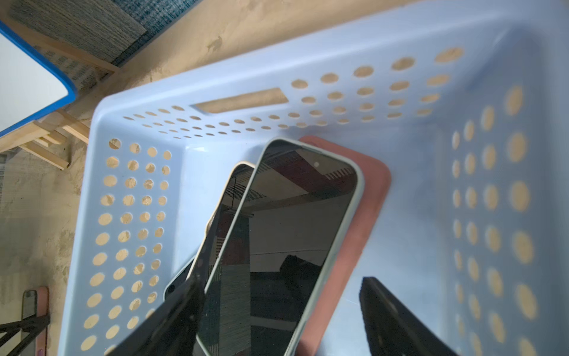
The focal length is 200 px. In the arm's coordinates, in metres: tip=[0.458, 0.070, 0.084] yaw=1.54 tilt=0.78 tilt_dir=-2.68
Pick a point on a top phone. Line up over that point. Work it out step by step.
Top phone: pixel (295, 230)
Going straight down, the gripper lands at: (304, 274)
Error right in the image ≈ -0.007 m
Error up in the image ≈ 0.025 m
Image right, in the arm's axes = (cos(yaw), sin(yaw)) = (cos(1.54), sin(1.54)) = (0.031, 1.000)
Image up, in the arm's axes = (-sin(yaw), cos(yaw)) = (-1.000, 0.031)
Move = error right × image right + error up × image up = -0.007 × (0.031, 1.000) + 0.025 × (-1.000, 0.031) = (-0.025, -0.006) m
New position = tip + move = (0.458, 0.070) + (-0.025, -0.006) = (0.433, 0.064) m
Distance to move = √((-0.025)² + (-0.006)²) = 0.026 m
Lined up already (within 0.02 m)? 0.026 ≥ 0.02, so no
